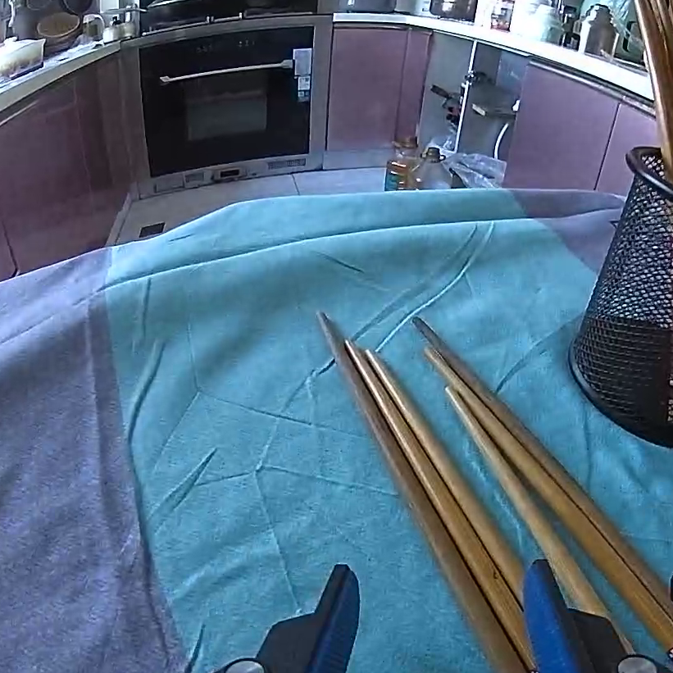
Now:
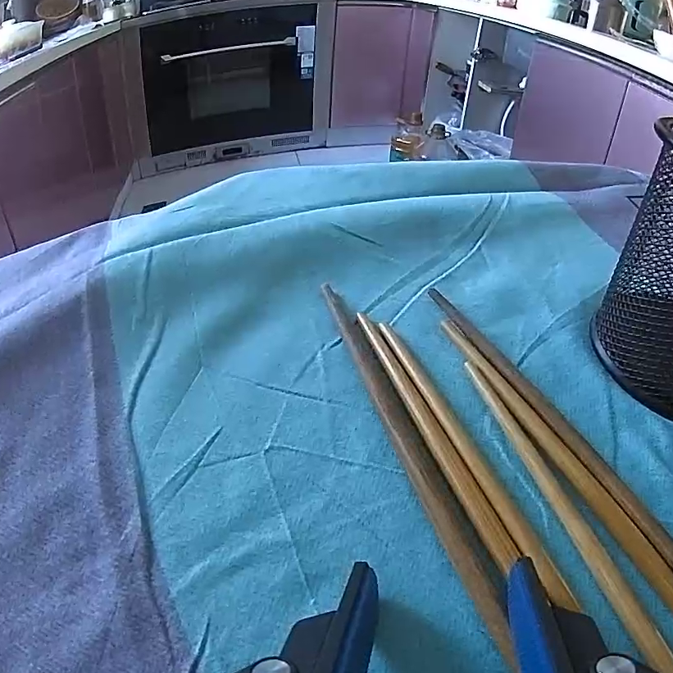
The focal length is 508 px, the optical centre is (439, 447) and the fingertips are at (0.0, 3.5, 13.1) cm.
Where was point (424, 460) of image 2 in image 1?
[407, 479]
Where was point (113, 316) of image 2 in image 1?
[114, 341]
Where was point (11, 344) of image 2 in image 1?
[17, 366]
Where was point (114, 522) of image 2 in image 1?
[115, 536]
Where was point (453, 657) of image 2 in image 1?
[430, 662]
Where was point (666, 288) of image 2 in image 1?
[638, 313]
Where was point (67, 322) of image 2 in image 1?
[71, 346]
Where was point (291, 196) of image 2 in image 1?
[283, 226]
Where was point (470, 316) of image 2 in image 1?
[452, 342]
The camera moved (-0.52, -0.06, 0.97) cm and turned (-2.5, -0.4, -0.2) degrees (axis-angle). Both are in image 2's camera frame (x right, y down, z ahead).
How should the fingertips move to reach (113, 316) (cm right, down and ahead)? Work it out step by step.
In image 1: (114, 341)
Lens distortion: too large to triangulate
Estimated depth ~ 16.4 cm
Right of the camera ~ -12.8 cm
Down from the camera ~ -5.2 cm
From the fingertips = (right, down, depth) - fingertips = (-12.8, -5.2, 16.4) - (0.0, 3.5, 13.1) = (-12.8, -8.7, 3.3) cm
Between the fingers? no
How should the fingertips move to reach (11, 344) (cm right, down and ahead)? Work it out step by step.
In image 1: (17, 366)
Lens distortion: too large to triangulate
Estimated depth ~ 14.7 cm
Right of the camera ~ -17.4 cm
Down from the camera ~ -4.2 cm
From the fingertips = (right, down, depth) - fingertips = (-17.4, -4.2, 14.7) - (0.0, 3.5, 13.1) = (-17.4, -7.7, 1.6) cm
Between the fingers? no
